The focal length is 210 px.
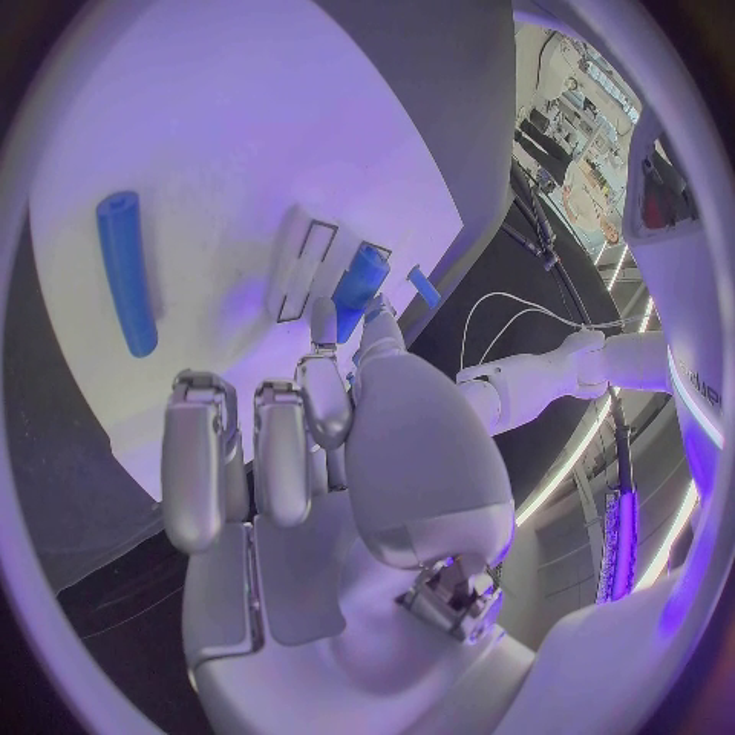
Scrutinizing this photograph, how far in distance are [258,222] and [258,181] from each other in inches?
0.62

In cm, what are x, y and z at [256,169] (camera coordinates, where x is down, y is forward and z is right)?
(-6.1, 6.0, -4.0)

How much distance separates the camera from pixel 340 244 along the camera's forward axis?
110mm

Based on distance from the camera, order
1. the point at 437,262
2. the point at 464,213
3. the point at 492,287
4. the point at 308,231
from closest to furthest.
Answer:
the point at 308,231 → the point at 464,213 → the point at 437,262 → the point at 492,287

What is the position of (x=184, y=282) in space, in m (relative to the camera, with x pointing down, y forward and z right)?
(-0.029, 0.067, -0.074)

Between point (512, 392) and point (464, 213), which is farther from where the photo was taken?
point (512, 392)

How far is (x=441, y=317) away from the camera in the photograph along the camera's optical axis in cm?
71.4

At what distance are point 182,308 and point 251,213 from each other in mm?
46

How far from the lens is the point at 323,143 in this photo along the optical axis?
0.070 meters

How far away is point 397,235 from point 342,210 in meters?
0.074

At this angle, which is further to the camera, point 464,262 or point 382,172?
point 464,262

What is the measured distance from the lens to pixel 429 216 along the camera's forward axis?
0.180 m

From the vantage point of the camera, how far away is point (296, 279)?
109 millimetres

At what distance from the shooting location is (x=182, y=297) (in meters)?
0.070

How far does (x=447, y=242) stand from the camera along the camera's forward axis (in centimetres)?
26.7

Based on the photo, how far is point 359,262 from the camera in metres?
0.122

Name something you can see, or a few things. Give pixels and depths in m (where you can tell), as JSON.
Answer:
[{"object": "blue rod", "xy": [126, 268]}, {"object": "blue block", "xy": [360, 280], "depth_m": 0.127}]
